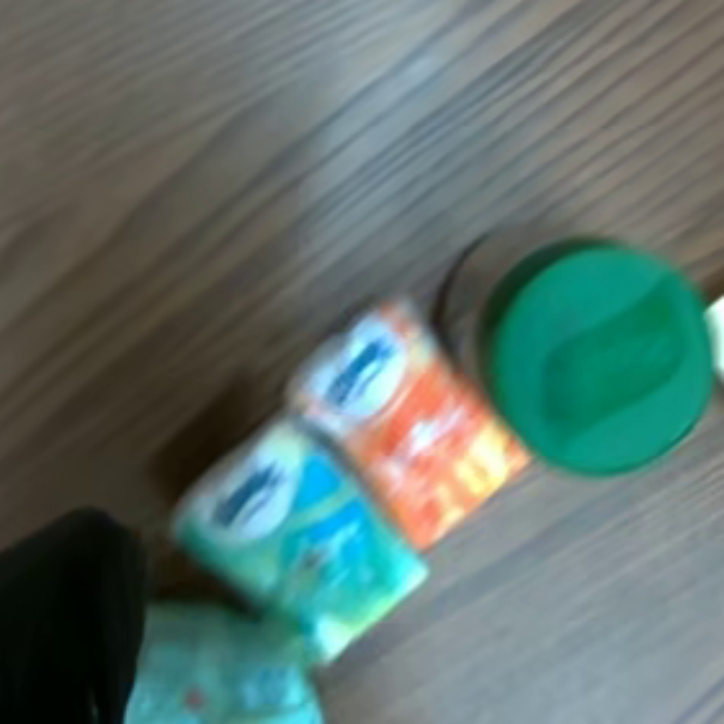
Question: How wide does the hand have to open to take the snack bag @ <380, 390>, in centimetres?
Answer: 4.4 cm

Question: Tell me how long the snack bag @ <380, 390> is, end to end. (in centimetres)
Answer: 7.6 cm

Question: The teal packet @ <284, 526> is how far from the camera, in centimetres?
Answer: 27.5 cm

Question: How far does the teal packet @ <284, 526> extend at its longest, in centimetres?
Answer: 7.6 cm

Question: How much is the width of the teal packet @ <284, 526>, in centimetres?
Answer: 5.3 cm

